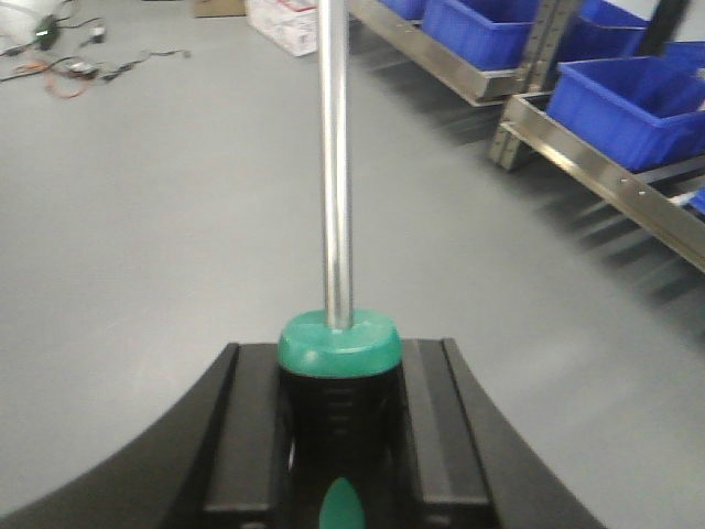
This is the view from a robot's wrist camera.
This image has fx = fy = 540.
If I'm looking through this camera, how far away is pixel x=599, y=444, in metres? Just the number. 1.254
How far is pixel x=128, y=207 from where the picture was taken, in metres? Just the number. 1.708
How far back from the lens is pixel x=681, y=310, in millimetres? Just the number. 1571
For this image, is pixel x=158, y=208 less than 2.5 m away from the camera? Yes
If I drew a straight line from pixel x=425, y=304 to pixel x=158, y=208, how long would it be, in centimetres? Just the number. 88.3
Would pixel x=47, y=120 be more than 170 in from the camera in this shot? No
